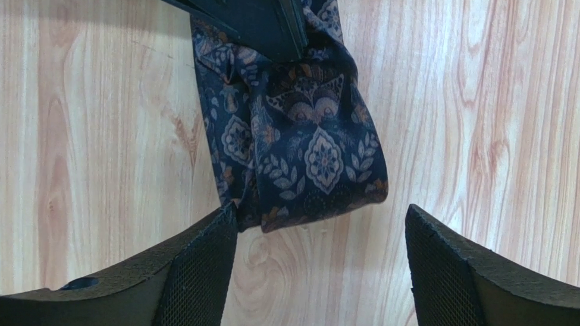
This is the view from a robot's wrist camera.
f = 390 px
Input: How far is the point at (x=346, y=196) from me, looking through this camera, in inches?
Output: 6.0in
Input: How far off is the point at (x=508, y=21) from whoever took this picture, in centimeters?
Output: 16.8cm
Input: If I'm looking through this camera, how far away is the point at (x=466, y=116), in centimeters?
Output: 17.4cm
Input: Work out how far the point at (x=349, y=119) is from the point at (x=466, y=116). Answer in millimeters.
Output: 61mm
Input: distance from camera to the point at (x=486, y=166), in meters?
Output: 0.176m
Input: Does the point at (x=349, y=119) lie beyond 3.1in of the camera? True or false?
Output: True
